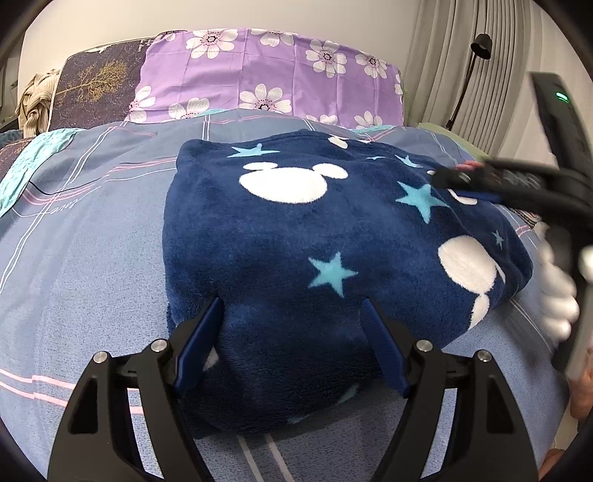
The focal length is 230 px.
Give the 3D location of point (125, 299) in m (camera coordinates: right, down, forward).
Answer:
(-0.118, 0.040, 0.123)

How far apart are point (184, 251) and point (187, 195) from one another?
51 mm

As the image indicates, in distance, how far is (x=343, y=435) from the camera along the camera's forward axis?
8.7cm

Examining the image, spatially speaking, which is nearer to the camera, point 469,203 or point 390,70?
point 469,203

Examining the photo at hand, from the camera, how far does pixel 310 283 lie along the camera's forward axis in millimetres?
112

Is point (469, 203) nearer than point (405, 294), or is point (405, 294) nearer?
point (405, 294)

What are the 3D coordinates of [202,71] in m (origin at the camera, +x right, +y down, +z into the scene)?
(-0.392, -0.734, 0.717)

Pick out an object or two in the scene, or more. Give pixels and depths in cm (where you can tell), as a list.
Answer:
- blue striped bedspread (93, 237)
- folded navy fleece garment (297, 230): 13.2 cm

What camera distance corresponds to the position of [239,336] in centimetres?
9.0

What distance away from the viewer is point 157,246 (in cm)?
16.4

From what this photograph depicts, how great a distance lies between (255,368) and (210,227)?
0.079 metres

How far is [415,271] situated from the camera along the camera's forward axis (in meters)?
0.126

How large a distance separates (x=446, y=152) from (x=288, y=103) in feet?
2.351

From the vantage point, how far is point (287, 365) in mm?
85

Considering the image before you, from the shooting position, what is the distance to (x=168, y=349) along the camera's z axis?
0.066 metres

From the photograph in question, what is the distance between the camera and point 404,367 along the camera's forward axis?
6.2cm

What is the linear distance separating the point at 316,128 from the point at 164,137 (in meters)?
0.437

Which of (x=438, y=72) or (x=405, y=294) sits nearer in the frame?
(x=405, y=294)
